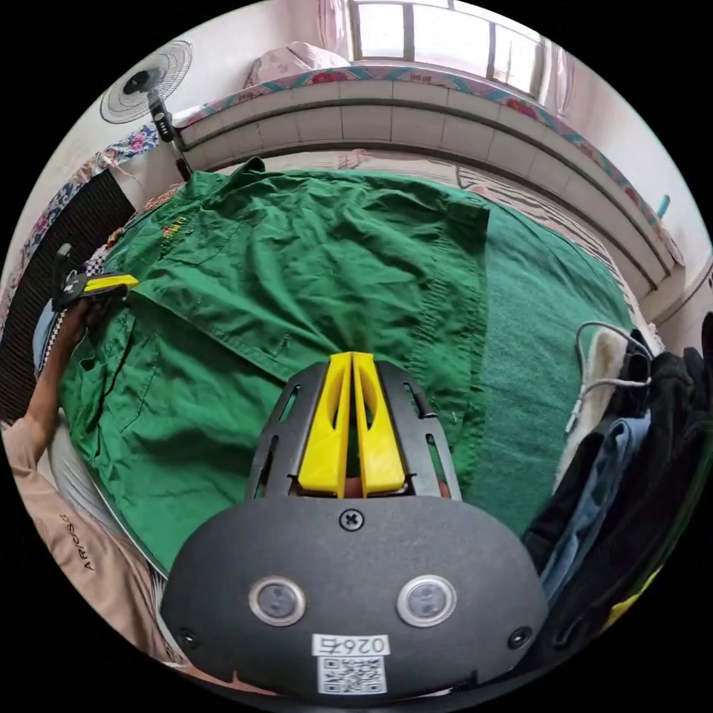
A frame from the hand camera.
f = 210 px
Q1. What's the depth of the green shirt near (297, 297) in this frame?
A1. around 0.240 m

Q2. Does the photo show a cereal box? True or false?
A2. false

